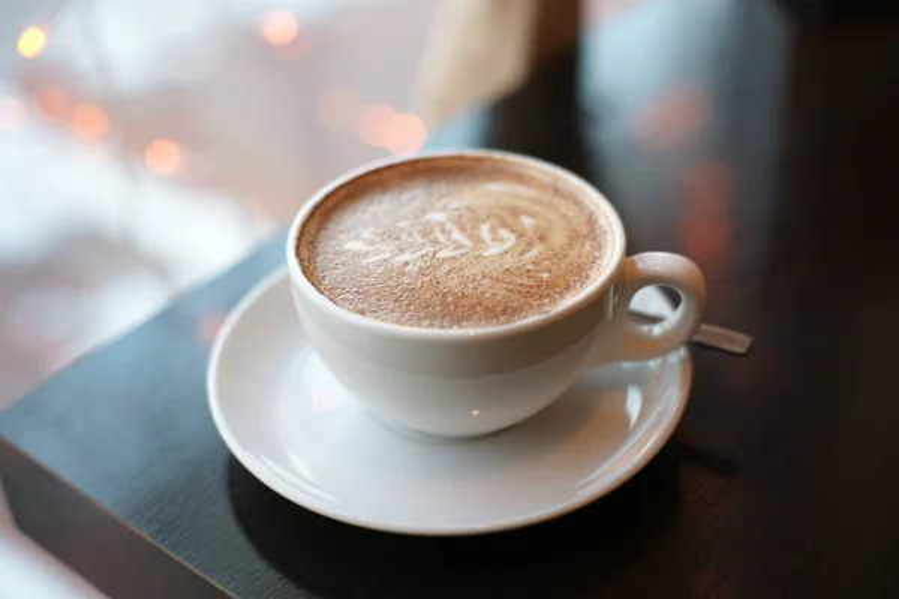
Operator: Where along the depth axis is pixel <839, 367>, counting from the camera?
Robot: Maybe 21.5 inches.
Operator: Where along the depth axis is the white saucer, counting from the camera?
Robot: Maybe 19.4 inches.
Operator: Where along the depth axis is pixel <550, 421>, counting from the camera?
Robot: Maybe 20.2 inches.
